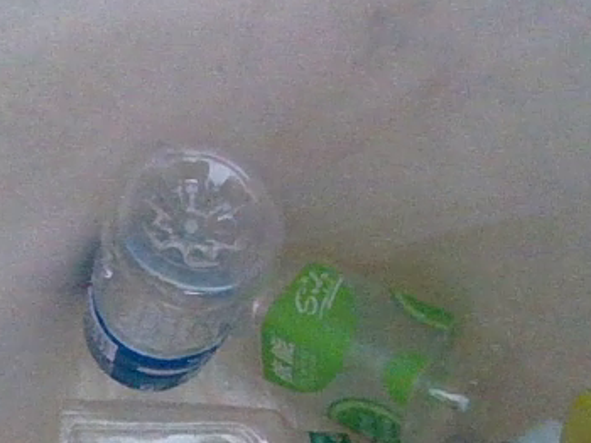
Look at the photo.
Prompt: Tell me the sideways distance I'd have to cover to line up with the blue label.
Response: Something like 40 mm to the left.

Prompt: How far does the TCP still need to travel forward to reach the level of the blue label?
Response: Around 144 mm to go.

